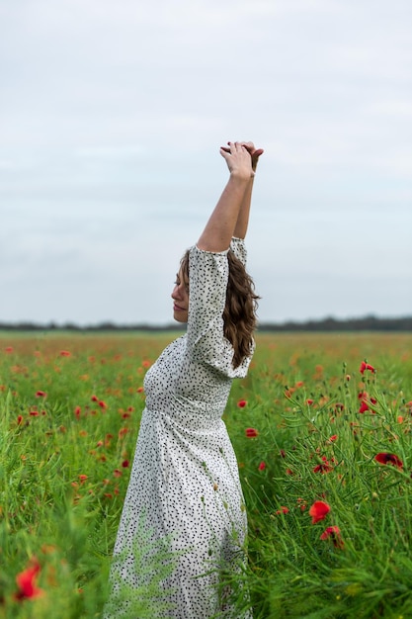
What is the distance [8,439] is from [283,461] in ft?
4.90

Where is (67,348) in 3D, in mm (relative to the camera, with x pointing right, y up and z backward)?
(-1790, -505, -10102)

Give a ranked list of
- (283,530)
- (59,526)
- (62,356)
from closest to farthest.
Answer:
1. (59,526)
2. (283,530)
3. (62,356)

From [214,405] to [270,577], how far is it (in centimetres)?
72

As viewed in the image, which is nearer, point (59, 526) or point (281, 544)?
point (59, 526)

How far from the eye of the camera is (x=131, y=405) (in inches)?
262

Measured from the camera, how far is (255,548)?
3.52m

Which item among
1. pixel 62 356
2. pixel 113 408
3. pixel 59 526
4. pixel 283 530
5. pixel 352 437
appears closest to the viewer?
pixel 59 526

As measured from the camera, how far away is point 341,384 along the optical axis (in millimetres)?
6434

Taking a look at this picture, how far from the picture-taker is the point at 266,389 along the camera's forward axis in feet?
21.2

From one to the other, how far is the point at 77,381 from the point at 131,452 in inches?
69.1

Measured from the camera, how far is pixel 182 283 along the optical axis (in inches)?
124

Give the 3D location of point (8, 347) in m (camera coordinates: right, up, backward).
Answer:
(-2.03, -0.39, -8.02)

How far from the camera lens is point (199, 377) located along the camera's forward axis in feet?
10.1

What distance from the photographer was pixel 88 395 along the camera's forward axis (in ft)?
22.4

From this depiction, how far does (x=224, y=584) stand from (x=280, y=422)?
2.26m

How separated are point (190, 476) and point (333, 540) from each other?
2.01ft

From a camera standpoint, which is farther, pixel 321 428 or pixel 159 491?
pixel 321 428

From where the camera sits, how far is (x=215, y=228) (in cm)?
287

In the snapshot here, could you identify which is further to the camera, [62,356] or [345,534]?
[62,356]

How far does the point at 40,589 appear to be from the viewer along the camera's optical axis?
6.42 ft

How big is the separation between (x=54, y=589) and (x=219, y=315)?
122cm

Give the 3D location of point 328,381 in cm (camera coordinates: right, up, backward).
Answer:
(108, -63, -690)
